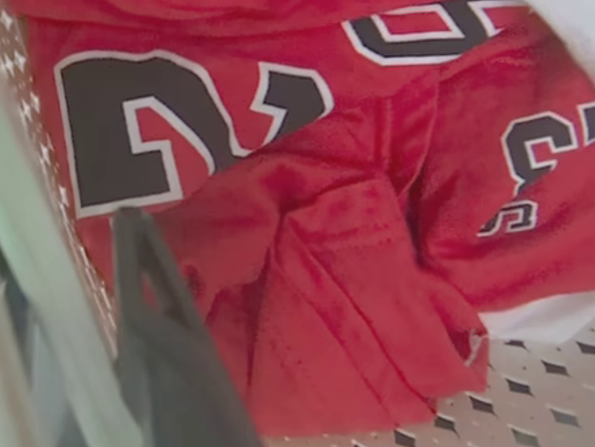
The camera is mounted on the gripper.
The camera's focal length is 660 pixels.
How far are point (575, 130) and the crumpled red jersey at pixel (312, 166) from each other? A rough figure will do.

9 cm.

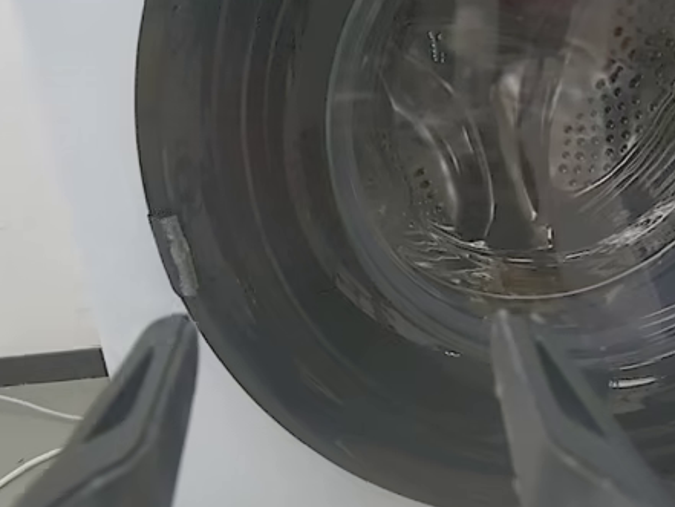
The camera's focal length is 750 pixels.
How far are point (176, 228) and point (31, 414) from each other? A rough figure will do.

90 cm.

